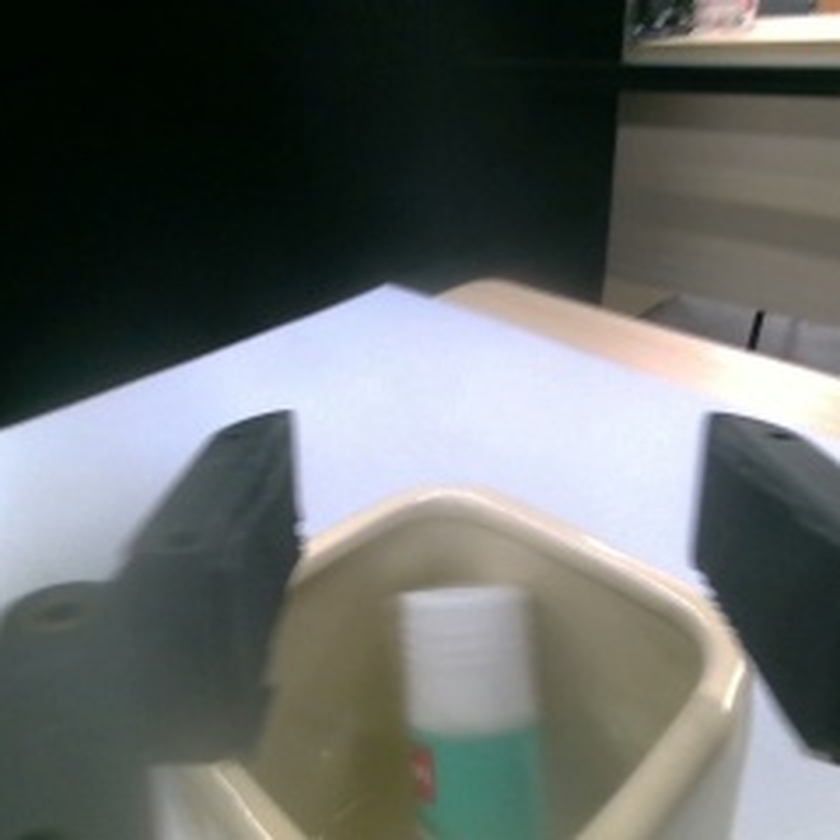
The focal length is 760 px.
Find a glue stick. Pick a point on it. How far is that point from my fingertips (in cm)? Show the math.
Where the fingertips would meet: at (489, 463), depth: about 11.2 cm
Glue stick: at (470, 698), depth: about 13.7 cm
Forward = object depth - fingertip depth = 13.7 - 11.2 = 2.5 cm
Right of the fingertips: about -0.1 cm
Down from the fingertips: about 4.4 cm
Total distance = sqrt(forward^2 + right^2 + down^2) = sqrt(2.5^2 + (-0.1)^2 + 4.4^2) = 5.1 cm
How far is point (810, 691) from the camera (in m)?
0.075
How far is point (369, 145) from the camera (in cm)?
95.0
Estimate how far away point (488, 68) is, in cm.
111.8
